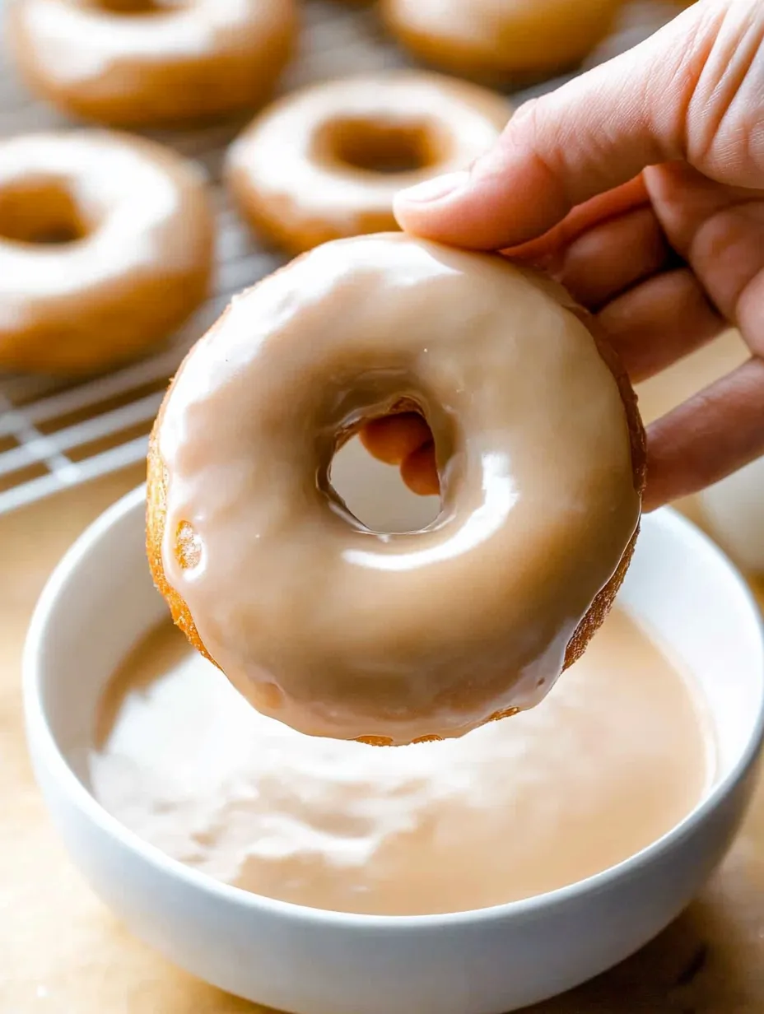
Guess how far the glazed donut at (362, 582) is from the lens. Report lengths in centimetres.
around 31.5 cm

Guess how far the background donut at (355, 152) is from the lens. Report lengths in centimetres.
around 57.0 cm

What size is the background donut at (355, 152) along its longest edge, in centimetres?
around 8.0 cm

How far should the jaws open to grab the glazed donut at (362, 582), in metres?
around 0.083 m

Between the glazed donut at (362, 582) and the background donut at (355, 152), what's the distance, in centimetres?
around 28.0 cm

